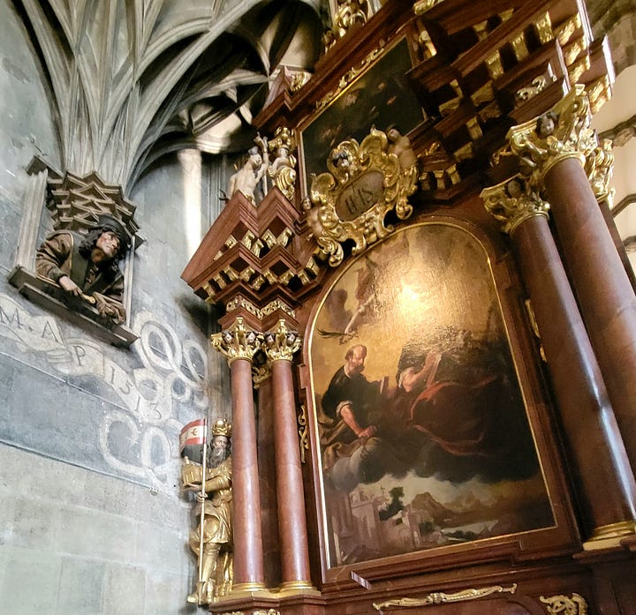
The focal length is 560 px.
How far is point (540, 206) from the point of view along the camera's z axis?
4.30 m

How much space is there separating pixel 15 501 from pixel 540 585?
3740 mm

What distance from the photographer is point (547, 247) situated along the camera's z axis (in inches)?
163

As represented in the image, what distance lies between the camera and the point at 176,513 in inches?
219

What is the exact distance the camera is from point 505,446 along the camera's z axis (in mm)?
4141

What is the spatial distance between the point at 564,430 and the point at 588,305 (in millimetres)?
857

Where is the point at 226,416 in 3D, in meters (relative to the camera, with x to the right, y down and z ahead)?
(-1.09, 1.31, 6.71)

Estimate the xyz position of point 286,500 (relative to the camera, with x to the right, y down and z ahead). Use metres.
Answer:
(-0.29, 1.78, 5.18)

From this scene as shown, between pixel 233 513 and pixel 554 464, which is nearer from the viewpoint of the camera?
pixel 554 464

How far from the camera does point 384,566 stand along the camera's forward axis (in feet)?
14.5

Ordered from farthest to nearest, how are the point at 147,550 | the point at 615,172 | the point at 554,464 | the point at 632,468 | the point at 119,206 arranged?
the point at 615,172, the point at 119,206, the point at 147,550, the point at 554,464, the point at 632,468

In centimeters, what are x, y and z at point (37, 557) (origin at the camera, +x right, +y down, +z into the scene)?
(-207, 184, 415)

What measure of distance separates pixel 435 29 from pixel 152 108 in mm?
3935

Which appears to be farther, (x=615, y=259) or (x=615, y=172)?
(x=615, y=172)

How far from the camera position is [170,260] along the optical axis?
24.0 ft

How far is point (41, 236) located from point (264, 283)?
2.31 metres

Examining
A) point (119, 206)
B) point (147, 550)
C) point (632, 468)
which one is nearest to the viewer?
point (632, 468)

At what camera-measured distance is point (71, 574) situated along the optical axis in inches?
171

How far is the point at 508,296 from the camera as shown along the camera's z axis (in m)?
4.59

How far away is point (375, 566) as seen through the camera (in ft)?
14.7

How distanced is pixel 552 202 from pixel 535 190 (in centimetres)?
30

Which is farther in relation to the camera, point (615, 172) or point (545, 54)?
point (615, 172)

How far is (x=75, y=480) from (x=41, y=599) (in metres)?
0.90
